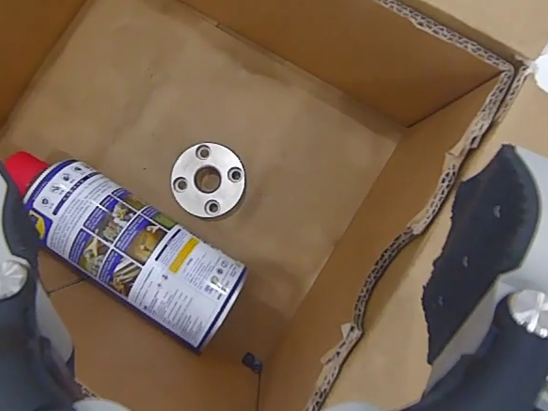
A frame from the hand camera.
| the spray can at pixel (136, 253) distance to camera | 29.0 cm |
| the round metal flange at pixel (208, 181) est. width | 5.7 cm |
